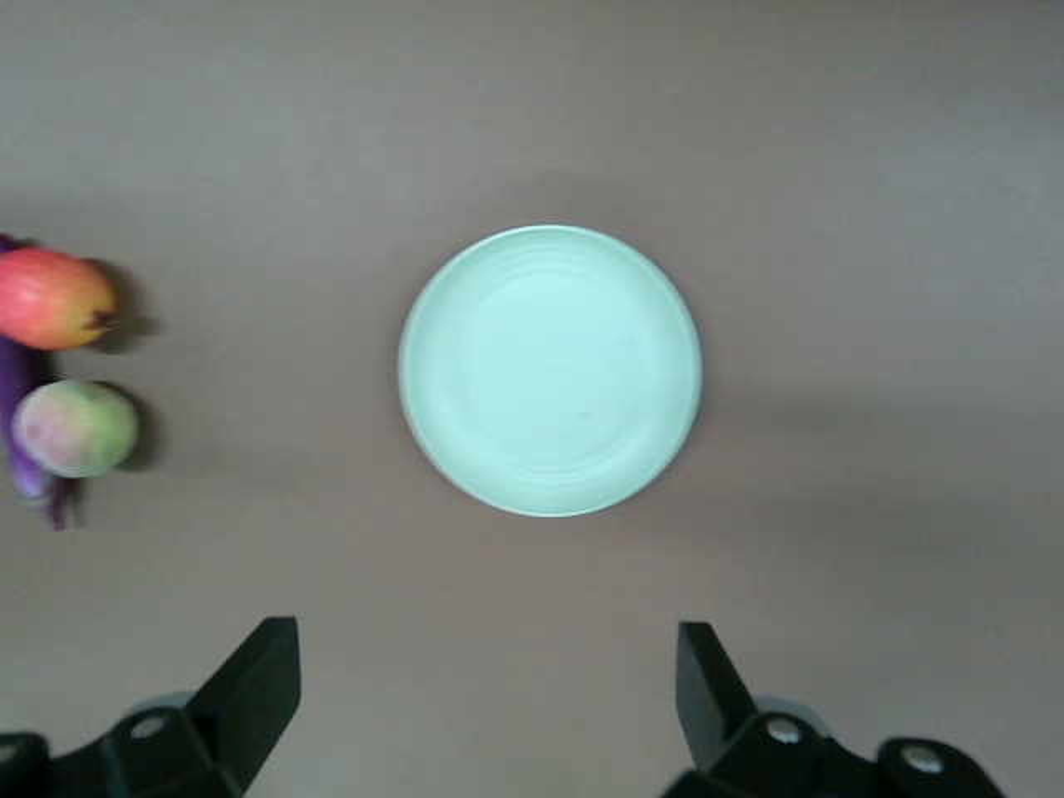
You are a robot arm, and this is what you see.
Sweeping your eyes across from the left edge, would the eggplant be seen before or after the midpoint?
a) after
b) before
Answer:
b)
After a pan to centre the eggplant that stops halfway, on which side of centre does the eggplant remain, left or right?
a) right
b) left
Answer:
b)
Were the photo reflected across its horizontal midline, where would the red fruit seen at (x=54, y=298) end up, left or right?
a) right
b) left
Answer:
b)
